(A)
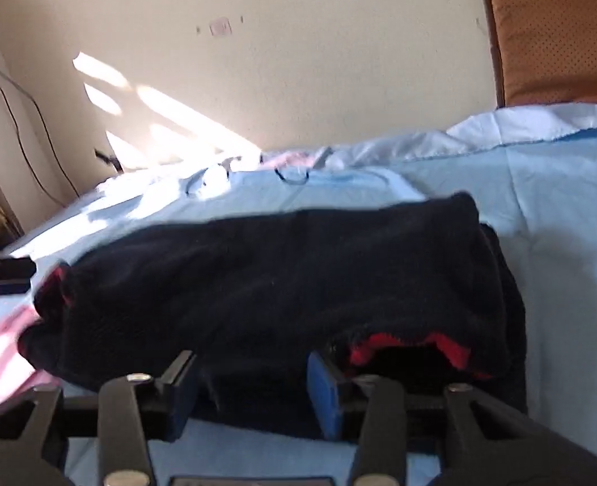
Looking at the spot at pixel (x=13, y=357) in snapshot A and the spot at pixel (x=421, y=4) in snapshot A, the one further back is the spot at pixel (x=421, y=4) in snapshot A.
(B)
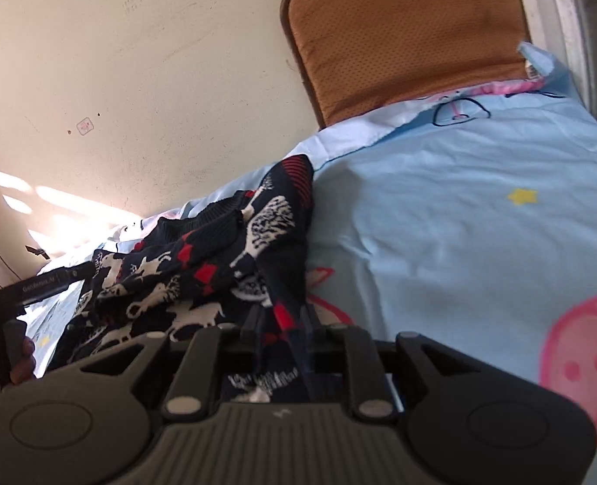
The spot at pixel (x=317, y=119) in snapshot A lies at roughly 59 centimeters from the camera.
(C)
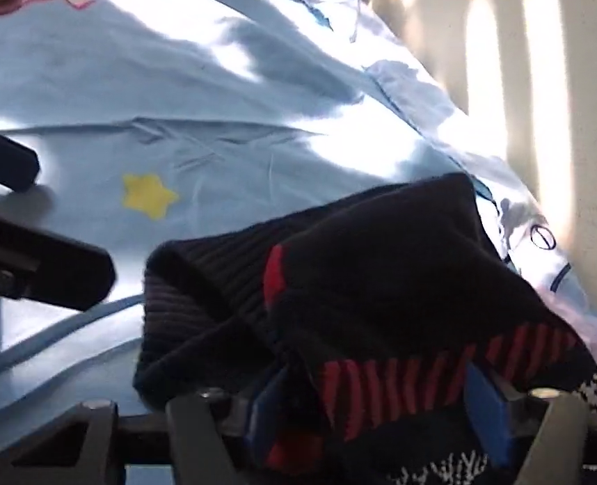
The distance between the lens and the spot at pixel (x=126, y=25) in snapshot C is 34 centimeters.
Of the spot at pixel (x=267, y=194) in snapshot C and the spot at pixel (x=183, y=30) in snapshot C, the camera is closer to the spot at pixel (x=267, y=194) in snapshot C.
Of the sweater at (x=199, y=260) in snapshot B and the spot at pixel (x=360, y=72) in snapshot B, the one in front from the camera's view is the sweater at (x=199, y=260) in snapshot B.
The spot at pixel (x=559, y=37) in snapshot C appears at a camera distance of 35 centimeters.
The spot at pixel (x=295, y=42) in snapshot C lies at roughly 39 centimeters from the camera.
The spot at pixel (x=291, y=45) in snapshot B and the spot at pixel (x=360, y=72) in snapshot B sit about 10 centimeters from each other.
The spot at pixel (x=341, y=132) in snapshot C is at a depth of 35 centimeters.
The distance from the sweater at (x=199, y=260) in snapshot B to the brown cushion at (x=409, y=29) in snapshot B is 39 centimeters.
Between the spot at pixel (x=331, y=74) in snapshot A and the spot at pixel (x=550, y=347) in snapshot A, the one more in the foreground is the spot at pixel (x=550, y=347) in snapshot A.
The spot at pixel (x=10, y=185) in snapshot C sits 21 centimeters from the camera.
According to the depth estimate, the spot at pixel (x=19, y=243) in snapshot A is 65 centimeters from the camera.
